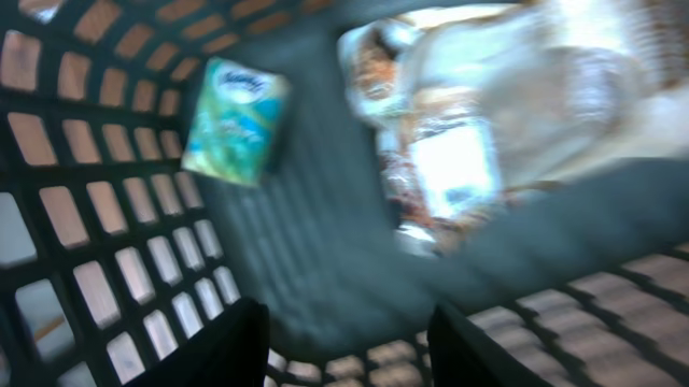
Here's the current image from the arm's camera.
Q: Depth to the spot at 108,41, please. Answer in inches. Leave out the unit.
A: 6.7
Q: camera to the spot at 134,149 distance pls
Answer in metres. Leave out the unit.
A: 0.196
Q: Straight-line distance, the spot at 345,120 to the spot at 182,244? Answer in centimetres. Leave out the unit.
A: 13.3
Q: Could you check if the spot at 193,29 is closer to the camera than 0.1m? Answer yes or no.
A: no
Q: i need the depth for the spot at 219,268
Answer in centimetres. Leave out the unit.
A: 23.6
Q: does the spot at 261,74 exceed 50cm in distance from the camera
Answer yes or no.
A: no
